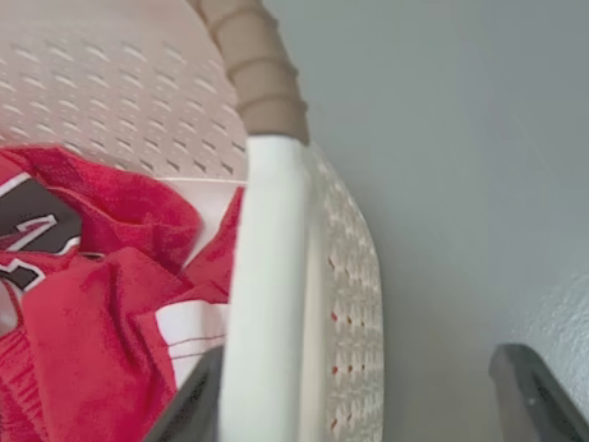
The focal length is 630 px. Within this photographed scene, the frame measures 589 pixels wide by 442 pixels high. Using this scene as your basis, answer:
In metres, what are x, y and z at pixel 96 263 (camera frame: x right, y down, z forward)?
(-0.064, 0.014, 0.208)

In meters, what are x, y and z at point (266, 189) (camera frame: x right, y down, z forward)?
(-0.004, -0.004, 0.092)

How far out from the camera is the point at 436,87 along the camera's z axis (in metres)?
0.238

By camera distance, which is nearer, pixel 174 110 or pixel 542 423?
pixel 542 423

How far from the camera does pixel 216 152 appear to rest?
0.215 metres

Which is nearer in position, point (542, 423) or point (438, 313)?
point (542, 423)

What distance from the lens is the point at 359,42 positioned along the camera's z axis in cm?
24.4

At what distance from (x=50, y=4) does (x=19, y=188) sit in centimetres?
7.8

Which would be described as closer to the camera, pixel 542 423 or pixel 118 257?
pixel 542 423

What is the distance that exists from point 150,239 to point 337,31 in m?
0.104

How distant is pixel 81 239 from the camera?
22.3cm

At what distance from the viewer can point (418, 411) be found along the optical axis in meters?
0.215

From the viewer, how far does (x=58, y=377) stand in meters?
0.197

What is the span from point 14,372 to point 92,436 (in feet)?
0.106

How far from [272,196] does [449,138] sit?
156 mm

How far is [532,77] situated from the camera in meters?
0.228

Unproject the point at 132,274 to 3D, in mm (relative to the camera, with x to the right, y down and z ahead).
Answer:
(-52, 18, 206)

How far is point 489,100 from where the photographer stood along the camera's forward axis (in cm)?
23.1

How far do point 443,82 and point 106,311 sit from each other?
0.145 metres

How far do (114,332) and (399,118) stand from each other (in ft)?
0.416

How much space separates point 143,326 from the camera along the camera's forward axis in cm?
20.0
